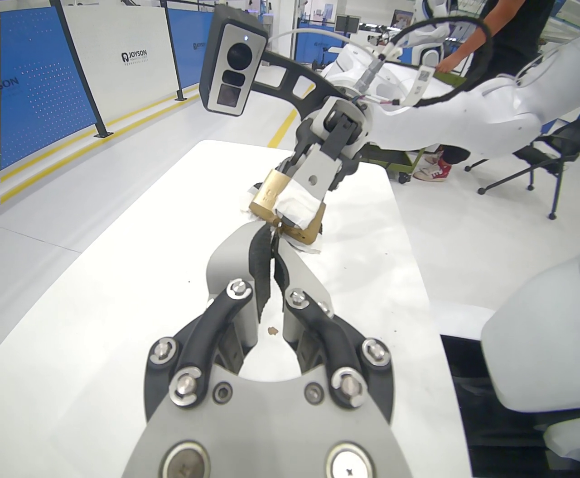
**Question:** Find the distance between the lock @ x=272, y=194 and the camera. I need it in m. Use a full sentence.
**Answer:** In camera coordinates, the lock @ x=272, y=194 has a depth of 0.13 m.

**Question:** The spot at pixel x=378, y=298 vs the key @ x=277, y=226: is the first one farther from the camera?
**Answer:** yes

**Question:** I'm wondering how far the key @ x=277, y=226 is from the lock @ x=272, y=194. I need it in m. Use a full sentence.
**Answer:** A straight line from the lock @ x=272, y=194 to the key @ x=277, y=226 would be 0.02 m long.

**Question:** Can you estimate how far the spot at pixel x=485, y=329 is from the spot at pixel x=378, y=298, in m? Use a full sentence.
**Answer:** The actual distance between the spot at pixel x=378, y=298 and the spot at pixel x=485, y=329 is close to 0.21 m.

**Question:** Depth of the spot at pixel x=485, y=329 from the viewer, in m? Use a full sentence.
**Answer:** Along the camera's viewing axis, the spot at pixel x=485, y=329 is 0.35 m out.

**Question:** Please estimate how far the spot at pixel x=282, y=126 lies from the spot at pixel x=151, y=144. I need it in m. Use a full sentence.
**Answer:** The spot at pixel x=282, y=126 and the spot at pixel x=151, y=144 sit about 1.52 m from each other.

